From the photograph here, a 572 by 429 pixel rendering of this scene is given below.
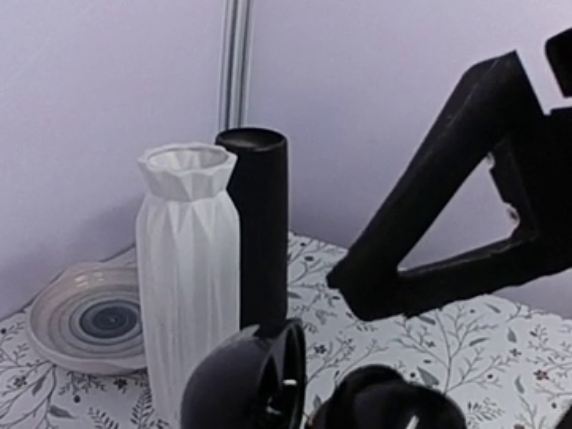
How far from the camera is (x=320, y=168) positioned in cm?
82.3

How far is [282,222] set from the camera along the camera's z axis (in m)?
0.551

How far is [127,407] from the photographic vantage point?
46.8 centimetres

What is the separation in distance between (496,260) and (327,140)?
0.674m

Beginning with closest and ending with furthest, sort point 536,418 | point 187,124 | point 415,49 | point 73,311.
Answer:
point 536,418 < point 73,311 < point 415,49 < point 187,124

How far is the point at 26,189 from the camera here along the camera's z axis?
56.9 centimetres

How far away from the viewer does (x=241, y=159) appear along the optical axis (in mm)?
502

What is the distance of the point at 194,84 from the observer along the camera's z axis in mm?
782

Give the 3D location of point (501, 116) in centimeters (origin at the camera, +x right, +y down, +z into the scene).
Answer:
(5.7, -2.7, 13.4)

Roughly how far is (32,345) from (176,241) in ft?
0.934

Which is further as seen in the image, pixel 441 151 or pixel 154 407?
pixel 154 407

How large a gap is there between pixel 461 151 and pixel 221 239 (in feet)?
0.886

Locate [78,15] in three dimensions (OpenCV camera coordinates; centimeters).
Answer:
(-24.2, -22.7, 56.5)

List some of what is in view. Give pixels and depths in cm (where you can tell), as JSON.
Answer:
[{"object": "lid", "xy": [240, 412]}, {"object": "black earbud", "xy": [377, 426]}, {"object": "white vase", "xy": [187, 269], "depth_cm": 37.8}, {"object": "plate", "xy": [92, 311], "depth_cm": 58.4}, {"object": "black cylinder", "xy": [255, 222], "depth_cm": 52.5}]

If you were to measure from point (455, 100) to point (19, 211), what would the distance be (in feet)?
1.814

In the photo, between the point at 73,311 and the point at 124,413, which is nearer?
the point at 124,413

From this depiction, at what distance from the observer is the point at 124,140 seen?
2.266 ft

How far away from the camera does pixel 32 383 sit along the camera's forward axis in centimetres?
48.1
